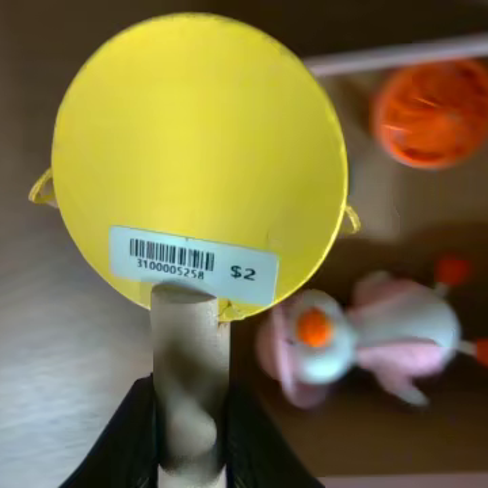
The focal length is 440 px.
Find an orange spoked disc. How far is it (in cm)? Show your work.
Pixel: (437, 102)
Edges: (430, 64), (442, 167)
Span in the image = √((442 − 430)² + (167 − 64)²) = 104 px
True span ≈ 4.7 cm
Distance = focal length × true span ÷ span in the image = 440 × 4.7 ÷ 104 = 19.9 cm
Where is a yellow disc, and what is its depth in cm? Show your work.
Pixel: (199, 153)
Edges: (90, 58), (308, 275)
Span in the image = √((308 − 90)² + (275 − 58)²) = 308 px
True span ≈ 4.8 cm
Distance = focal length × true span ÷ span in the image = 440 × 4.8 ÷ 308 = 6.9 cm
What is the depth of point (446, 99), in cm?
19.9
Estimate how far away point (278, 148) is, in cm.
6.6
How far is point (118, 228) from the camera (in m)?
0.077
